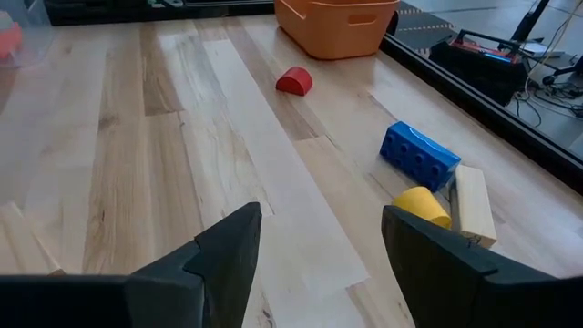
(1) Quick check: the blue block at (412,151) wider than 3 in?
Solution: No
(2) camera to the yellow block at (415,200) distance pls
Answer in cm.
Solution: 22.5 cm
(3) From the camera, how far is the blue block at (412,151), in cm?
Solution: 25.8 cm
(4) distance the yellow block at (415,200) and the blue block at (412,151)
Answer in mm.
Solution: 52 mm
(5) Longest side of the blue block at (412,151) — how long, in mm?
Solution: 66 mm
